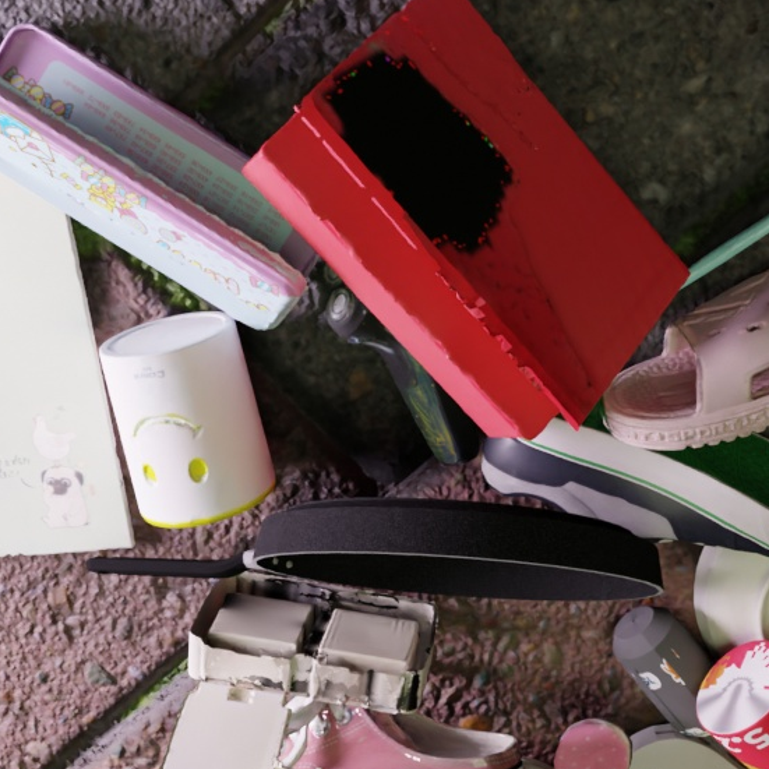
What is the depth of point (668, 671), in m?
0.794
